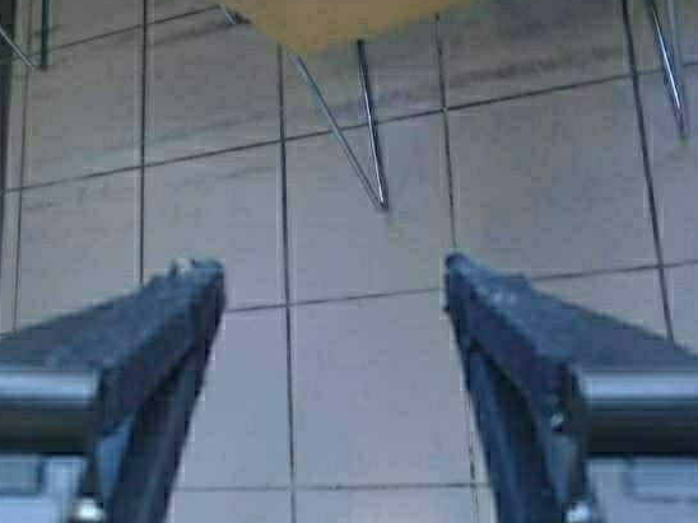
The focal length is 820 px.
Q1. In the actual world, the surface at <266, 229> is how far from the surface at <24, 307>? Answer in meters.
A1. Close to 0.49 metres.

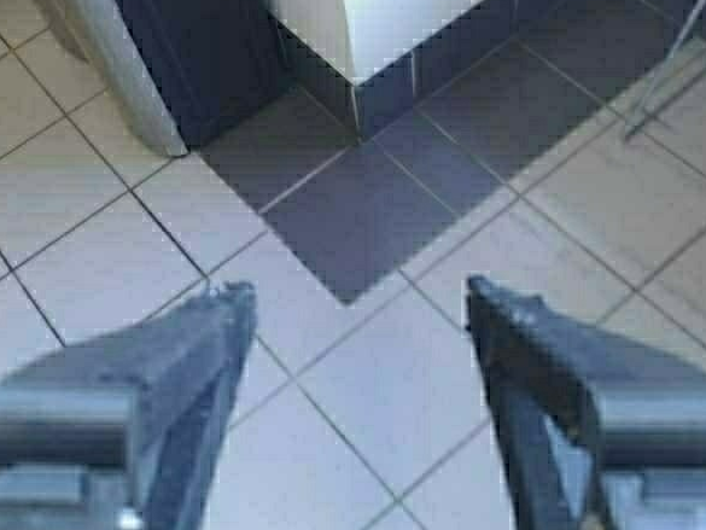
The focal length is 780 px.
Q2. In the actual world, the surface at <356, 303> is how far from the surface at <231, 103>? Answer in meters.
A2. Close to 0.49 metres.

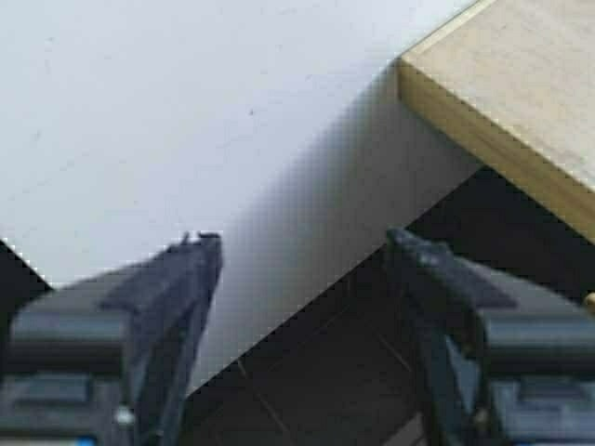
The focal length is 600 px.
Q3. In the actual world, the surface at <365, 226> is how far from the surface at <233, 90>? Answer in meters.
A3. Close to 0.51 metres.

